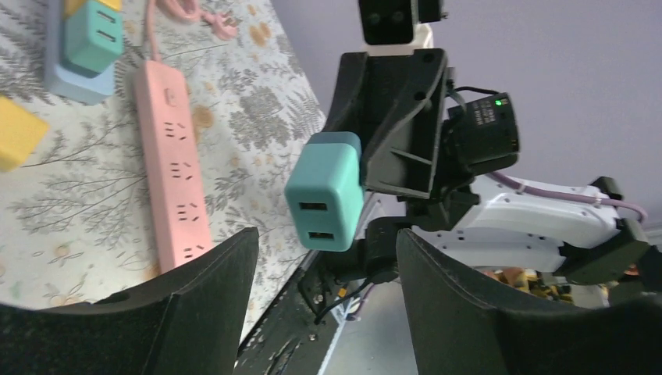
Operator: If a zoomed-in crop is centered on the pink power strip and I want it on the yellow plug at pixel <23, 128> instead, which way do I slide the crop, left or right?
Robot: left
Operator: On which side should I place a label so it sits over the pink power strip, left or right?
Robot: left
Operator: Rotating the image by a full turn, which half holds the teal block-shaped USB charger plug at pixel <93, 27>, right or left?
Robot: left
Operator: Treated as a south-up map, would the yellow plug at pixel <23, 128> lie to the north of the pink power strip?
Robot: no
